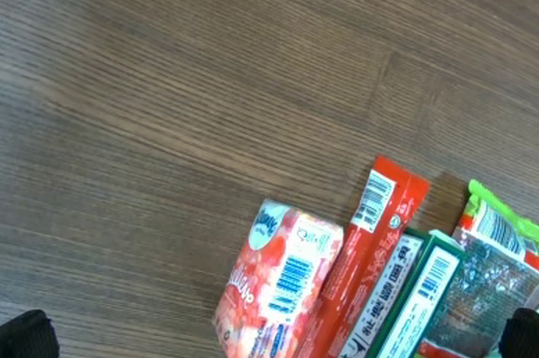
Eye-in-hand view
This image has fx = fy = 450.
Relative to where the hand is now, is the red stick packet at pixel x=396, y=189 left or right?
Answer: That's right.
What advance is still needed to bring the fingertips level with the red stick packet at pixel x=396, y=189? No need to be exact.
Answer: Roughly 15cm ahead of the tips.
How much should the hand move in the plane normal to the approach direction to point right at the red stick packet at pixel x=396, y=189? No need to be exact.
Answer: You'd move 7cm to the right and 5cm down.
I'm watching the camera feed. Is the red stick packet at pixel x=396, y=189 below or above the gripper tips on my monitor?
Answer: The red stick packet at pixel x=396, y=189 appears above the gripper tips in the photo.
